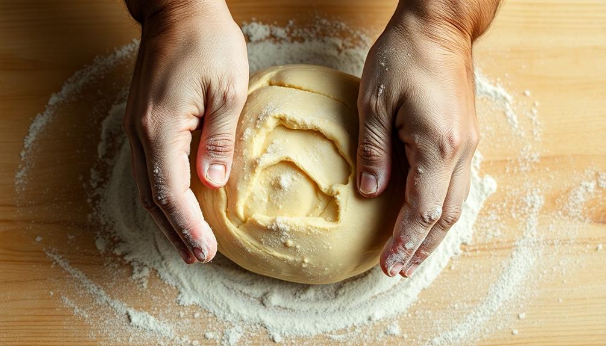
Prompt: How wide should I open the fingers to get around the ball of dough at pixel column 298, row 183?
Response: 14.5cm

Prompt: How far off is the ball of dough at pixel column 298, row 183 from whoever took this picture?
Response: 51.5cm

